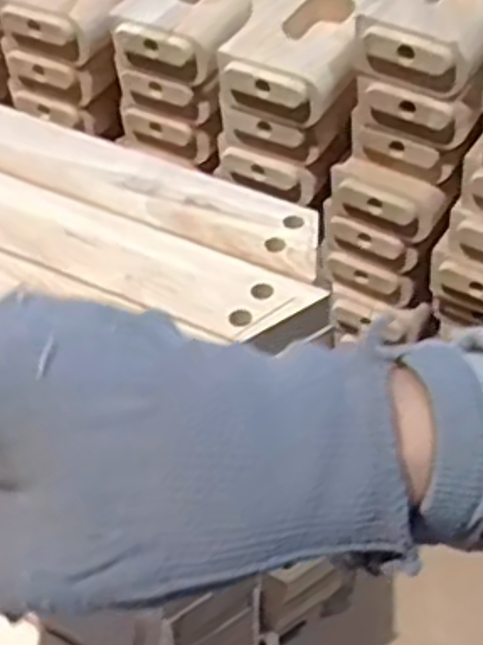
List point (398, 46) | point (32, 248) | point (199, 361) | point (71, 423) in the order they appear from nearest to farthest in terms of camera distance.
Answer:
point (71, 423) < point (199, 361) < point (32, 248) < point (398, 46)

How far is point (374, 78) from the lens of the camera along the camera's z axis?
1.652 ft

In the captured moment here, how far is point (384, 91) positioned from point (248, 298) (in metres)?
0.17

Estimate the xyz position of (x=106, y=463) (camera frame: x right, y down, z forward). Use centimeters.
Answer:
(-2.6, 2.7, 18.1)

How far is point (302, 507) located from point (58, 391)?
0.175ft

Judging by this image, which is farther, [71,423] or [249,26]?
[249,26]

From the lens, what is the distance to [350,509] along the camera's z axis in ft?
0.63

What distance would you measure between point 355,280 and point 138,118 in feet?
0.55

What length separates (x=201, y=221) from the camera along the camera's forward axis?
43.4 centimetres

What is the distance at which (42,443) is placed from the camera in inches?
7.15

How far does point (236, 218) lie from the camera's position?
17.15 inches

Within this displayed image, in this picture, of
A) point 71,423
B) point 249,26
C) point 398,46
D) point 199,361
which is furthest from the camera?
point 249,26

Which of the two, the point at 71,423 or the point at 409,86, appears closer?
the point at 71,423

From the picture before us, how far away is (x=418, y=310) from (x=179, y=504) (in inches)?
16.57

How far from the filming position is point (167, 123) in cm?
58.7

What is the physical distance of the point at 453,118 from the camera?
495 millimetres

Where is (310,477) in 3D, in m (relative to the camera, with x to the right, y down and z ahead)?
(0.014, 0.031, 0.188)

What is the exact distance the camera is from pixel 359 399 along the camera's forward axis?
7.65 inches

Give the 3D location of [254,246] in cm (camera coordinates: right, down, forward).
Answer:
(0.6, -3.3, 42.1)

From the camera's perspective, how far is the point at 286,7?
0.55 m

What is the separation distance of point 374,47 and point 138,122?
17.1 cm

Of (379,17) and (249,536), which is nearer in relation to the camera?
(249,536)

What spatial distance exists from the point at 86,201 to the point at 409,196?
0.19 metres
